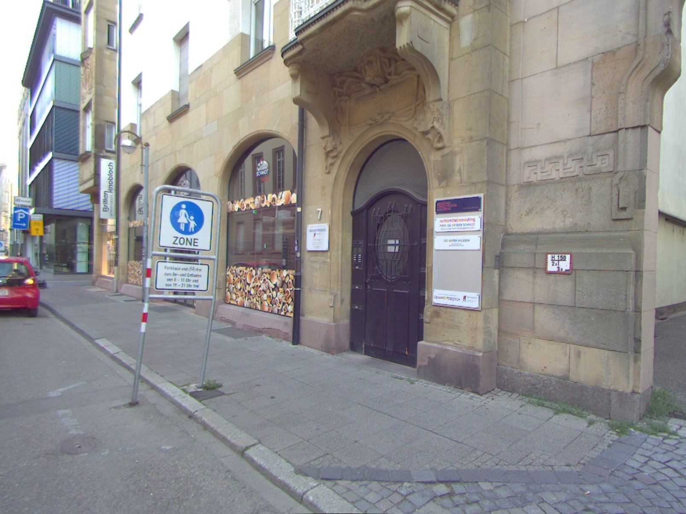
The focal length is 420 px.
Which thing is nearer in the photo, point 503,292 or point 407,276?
point 503,292

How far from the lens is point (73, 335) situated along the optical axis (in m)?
8.03

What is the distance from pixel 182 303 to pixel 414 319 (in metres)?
7.92

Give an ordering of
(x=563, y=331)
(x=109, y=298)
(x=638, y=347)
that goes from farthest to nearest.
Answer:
1. (x=109, y=298)
2. (x=638, y=347)
3. (x=563, y=331)

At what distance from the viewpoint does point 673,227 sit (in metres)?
10.8

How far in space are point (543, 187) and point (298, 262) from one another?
152 inches

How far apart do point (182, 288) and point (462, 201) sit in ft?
10.7

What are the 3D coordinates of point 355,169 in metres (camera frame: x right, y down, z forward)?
(0.18, -1.27, 6.36)

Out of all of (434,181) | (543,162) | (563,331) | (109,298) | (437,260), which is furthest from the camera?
(109,298)

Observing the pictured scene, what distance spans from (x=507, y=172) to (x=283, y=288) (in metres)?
4.44

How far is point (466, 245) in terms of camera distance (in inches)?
180

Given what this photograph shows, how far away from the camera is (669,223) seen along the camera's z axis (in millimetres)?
10467

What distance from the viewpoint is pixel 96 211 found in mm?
15651

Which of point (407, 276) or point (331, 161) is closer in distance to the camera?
point (407, 276)

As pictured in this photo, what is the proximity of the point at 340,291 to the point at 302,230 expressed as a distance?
123 cm

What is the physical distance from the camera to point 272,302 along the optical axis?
26.1 feet

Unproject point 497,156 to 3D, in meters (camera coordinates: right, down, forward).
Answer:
(1.69, -1.06, 4.62)

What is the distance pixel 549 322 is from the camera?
13.8ft

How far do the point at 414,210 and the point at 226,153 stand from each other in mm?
5169

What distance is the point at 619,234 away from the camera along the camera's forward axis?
12.5 feet

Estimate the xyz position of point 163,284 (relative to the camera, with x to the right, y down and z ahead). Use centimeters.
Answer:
(-199, 30, 470)

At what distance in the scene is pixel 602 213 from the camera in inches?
155

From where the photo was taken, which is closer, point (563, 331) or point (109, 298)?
point (563, 331)
